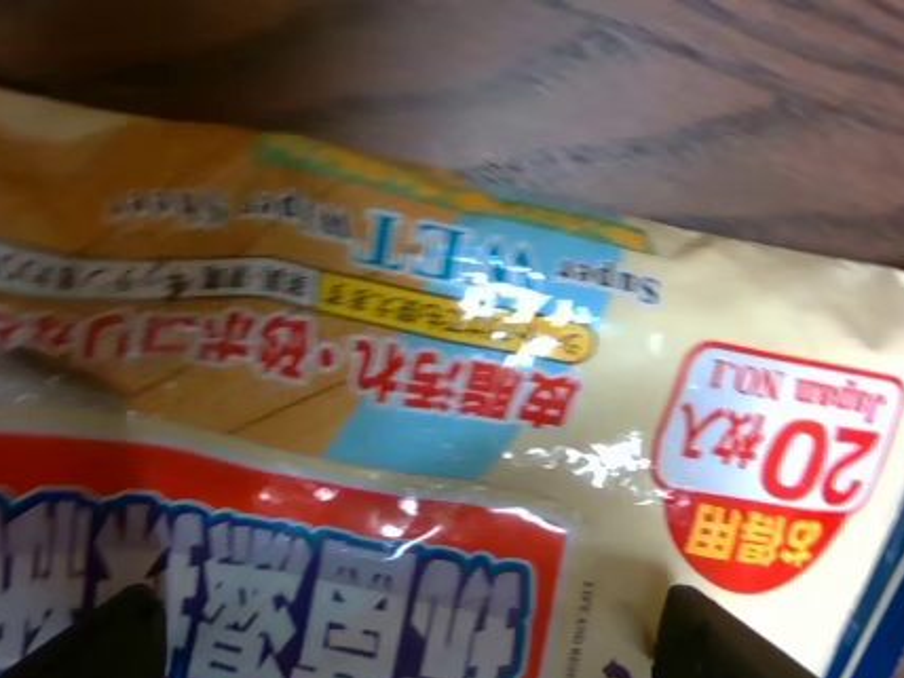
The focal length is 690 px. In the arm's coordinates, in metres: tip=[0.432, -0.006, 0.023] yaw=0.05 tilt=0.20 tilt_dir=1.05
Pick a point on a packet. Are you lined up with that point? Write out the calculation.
Packet: at (727, 410)
Spot straight below the gripper: (393, 624)
Error right in the image ≈ 0.048 m
Error up in the image ≈ 0.029 m
Image right, in the arm's axes = (cos(yaw), sin(yaw)) = (cos(0.05), sin(0.05)) = (0.999, 0.050)
Image up, in the arm's axes = (-sin(yaw), cos(yaw)) = (-0.050, 0.999)
Move = error right × image right + error up × image up = 0.048 × (0.999, 0.050) + 0.029 × (-0.050, 0.999) = (0.047, 0.031) m
Target = tip + move = (0.432, -0.006) + (0.047, 0.031) = (0.479, 0.025) m
Length of the move = √(0.047² + 0.031²) = 0.056 m
Lined up (within 0.02 m)? 0.056 ≥ 0.02, so no
